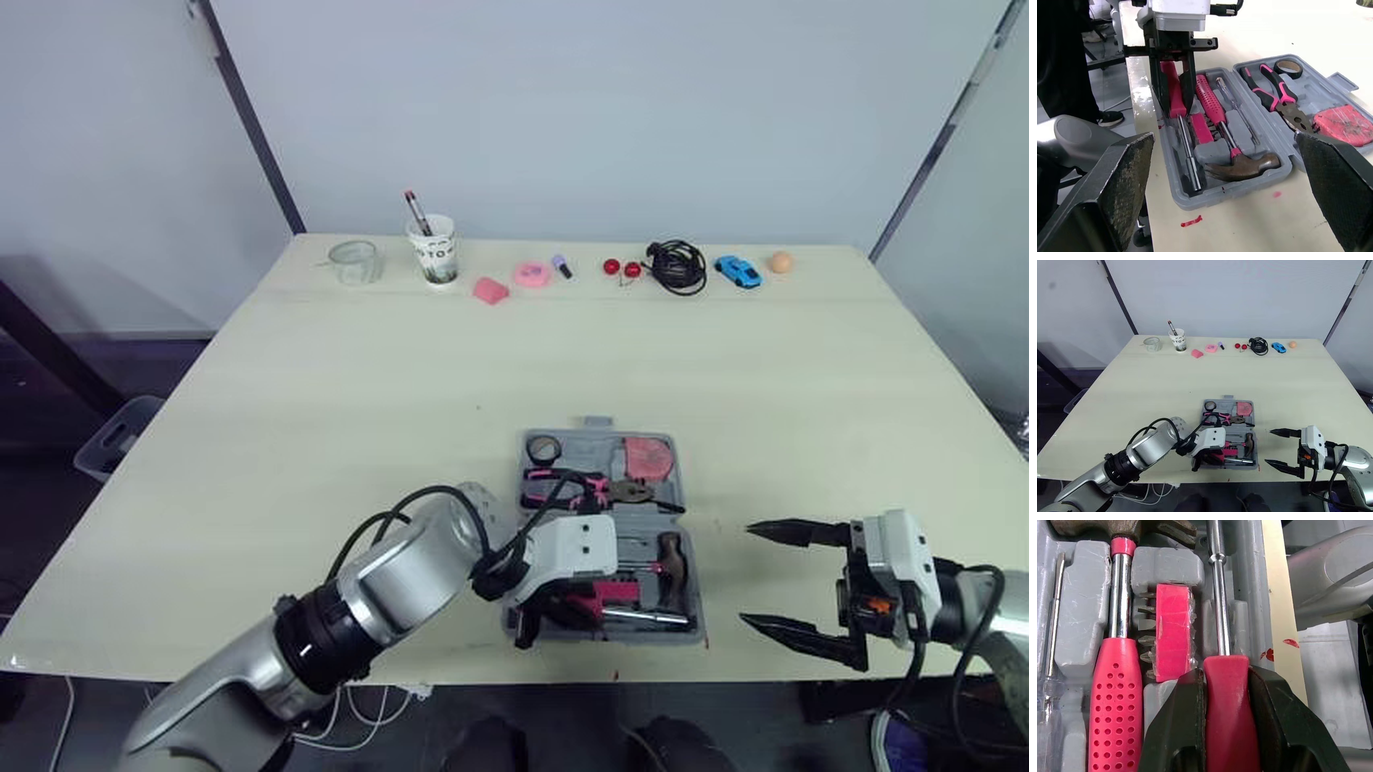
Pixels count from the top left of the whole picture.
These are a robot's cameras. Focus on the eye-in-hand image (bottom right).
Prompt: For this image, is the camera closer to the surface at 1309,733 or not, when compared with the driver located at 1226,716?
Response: yes

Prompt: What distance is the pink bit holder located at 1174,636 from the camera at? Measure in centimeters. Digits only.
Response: 10.7

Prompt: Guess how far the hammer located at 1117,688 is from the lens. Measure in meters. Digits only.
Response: 0.098

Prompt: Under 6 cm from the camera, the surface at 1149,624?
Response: no

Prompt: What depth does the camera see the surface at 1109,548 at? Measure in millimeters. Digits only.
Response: 117

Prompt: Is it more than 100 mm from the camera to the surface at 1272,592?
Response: yes

